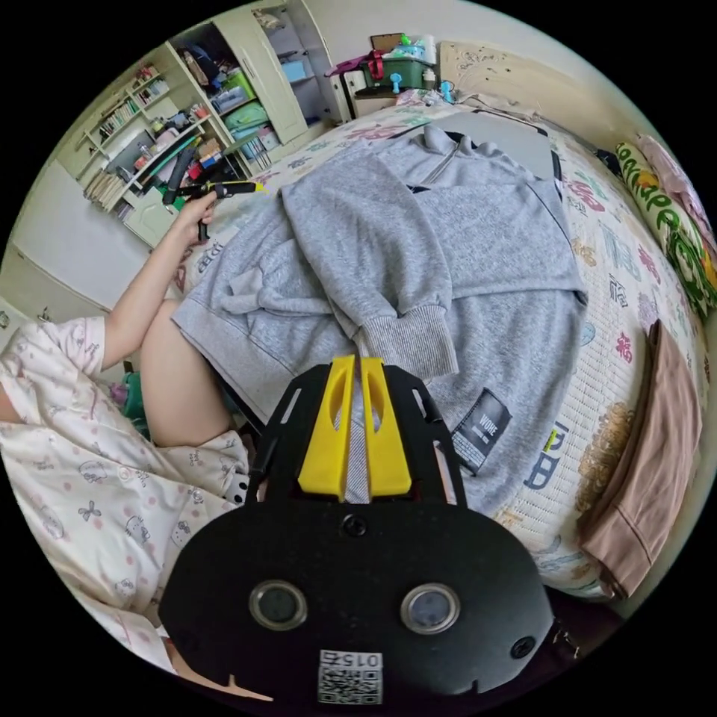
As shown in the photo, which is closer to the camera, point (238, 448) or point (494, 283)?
point (494, 283)

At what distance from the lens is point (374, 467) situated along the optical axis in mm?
64

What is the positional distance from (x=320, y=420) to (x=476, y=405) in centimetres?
16.1

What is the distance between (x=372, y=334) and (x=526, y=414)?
179 millimetres

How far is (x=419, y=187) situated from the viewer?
26.5 cm

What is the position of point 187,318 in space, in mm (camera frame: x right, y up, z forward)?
(-297, 80, 299)

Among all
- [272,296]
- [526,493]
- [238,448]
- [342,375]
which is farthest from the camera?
[238,448]

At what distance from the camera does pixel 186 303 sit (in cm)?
30.8

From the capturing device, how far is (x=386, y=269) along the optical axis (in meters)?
0.235

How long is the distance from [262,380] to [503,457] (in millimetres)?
274

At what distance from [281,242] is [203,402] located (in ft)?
0.997

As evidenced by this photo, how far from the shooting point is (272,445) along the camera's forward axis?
7.1cm

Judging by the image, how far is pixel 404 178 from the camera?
0.285 metres

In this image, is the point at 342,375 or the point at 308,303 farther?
the point at 308,303

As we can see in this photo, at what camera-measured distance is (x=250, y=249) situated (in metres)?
0.314

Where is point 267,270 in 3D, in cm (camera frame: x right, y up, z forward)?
(-12.4, 12.9, 26.3)

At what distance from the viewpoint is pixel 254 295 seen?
249mm

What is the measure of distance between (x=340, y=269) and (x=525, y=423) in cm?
26.4

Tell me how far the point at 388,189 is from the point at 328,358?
29.8 cm

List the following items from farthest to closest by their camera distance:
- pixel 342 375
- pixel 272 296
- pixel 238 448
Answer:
pixel 238 448 > pixel 272 296 > pixel 342 375

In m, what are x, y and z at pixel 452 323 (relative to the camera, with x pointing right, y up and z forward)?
(0.102, 0.042, 0.207)

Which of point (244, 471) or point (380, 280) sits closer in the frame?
point (380, 280)

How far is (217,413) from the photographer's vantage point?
33.9 centimetres
